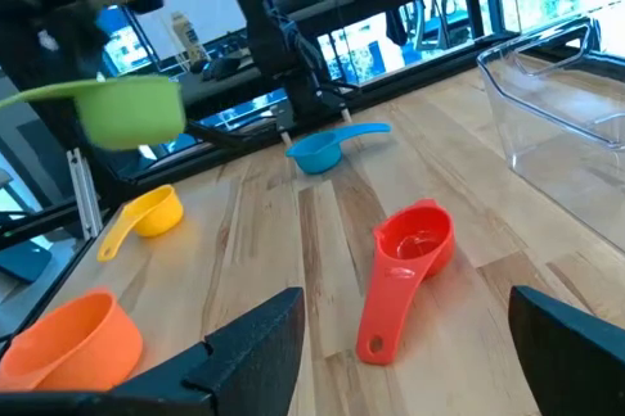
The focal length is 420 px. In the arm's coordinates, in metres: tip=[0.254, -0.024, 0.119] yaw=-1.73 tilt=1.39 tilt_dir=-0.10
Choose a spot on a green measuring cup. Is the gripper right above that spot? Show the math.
Green measuring cup: pixel (130, 107)
Where the gripper would land: below the image
Gap right in the image ≈ -0.196 m
Gap up in the image ≈ 0.240 m
Image right, in the arm's axes = (cos(yaw), sin(yaw)) = (cos(-1.73), sin(-1.73)) = (-0.159, -0.987)
Image up, in the arm's axes = (-sin(yaw), cos(yaw)) = (0.987, -0.159)
Move = gap right × image right + gap up × image up = -0.196 × (-0.159, -0.987) + 0.240 × (0.987, -0.159) = (0.268, 0.155) m
New position = tip + move = (0.254, -0.024) + (0.268, 0.155) = (0.522, 0.131) m
Length of the move = √(0.268² + 0.155²) = 0.310 m
Lined up (within 0.02 m)? 0.310 ≥ 0.02, so no
